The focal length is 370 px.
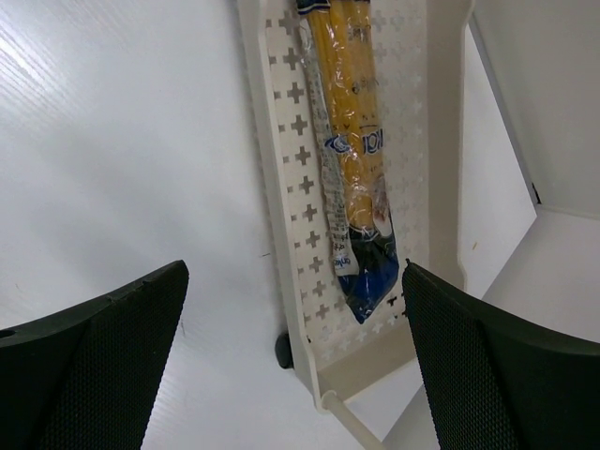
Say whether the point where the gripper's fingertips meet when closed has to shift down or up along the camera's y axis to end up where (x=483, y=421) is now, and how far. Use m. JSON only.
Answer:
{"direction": "down", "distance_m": 0.024}

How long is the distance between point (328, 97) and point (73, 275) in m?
0.229

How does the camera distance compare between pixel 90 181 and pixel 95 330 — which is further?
pixel 90 181

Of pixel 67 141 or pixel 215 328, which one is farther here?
pixel 215 328

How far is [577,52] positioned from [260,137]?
0.373 meters

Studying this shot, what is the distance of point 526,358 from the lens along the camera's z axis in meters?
0.063

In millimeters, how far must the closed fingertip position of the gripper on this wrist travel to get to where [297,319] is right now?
167

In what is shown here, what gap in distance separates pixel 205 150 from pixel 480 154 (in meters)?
0.368

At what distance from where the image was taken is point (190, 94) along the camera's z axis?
284 mm

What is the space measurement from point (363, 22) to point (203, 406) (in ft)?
1.188

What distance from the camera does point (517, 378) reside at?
0.219 ft

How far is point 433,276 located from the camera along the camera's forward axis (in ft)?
0.413

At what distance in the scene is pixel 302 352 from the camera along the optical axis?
1.044ft

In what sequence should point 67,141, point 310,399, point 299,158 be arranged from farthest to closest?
point 310,399 > point 299,158 > point 67,141

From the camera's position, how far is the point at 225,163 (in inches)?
12.22

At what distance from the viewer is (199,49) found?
280mm

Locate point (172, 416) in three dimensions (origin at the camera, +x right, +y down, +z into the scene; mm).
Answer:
(-126, 181, 340)

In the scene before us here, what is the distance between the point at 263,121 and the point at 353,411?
15.43 inches

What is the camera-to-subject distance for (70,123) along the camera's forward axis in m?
0.248

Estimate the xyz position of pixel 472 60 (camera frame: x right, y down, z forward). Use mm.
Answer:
(196, -194, 436)

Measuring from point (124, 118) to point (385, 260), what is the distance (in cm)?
23.4

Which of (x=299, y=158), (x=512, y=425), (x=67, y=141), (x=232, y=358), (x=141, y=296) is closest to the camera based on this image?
(x=512, y=425)

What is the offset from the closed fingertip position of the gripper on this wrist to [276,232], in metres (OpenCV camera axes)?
(-0.020, -0.011, 0.150)

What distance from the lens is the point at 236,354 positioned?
14.17 inches

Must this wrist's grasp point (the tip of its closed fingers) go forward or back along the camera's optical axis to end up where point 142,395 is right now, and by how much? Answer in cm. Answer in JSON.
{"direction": "back", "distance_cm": 3.8}

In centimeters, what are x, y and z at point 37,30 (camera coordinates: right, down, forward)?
(-17.0, -12.0, 22.8)

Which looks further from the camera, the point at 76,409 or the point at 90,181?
the point at 90,181
